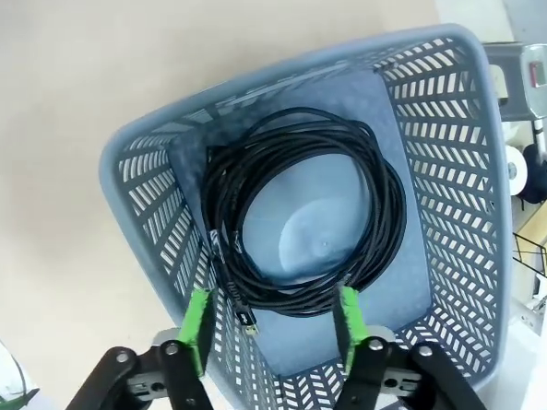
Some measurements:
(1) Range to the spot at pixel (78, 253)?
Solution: 27.5 centimeters.
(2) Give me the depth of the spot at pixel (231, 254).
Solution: 28.4 centimeters.
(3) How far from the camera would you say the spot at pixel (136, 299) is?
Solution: 29.6 centimeters.
